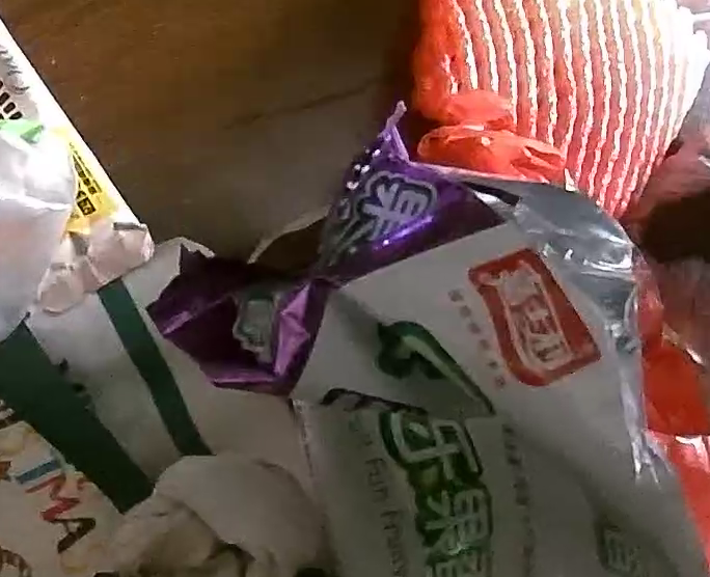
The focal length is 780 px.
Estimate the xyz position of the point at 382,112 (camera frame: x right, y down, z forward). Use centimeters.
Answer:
(0.9, -4.9, 21.5)

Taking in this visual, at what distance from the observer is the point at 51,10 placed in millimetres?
184

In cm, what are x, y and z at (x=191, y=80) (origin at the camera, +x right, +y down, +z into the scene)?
(-4.1, -5.5, 19.6)

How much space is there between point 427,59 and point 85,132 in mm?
95

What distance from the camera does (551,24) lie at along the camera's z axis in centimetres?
21.4

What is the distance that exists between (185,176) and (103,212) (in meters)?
0.04

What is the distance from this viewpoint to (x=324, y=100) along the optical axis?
8.20 inches

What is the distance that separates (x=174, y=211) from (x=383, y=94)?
67mm

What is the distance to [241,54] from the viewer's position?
20.1 cm

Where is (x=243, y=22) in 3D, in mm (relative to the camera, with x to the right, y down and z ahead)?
(-28, -72, 201)

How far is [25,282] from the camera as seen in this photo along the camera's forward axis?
0.461ft

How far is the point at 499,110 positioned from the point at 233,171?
7.4 cm

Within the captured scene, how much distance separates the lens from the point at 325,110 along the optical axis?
20.8 cm

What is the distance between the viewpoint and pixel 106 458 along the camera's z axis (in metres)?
0.17

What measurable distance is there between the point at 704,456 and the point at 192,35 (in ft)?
0.53

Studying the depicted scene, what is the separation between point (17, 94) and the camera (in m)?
0.16

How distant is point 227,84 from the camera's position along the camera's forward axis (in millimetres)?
199
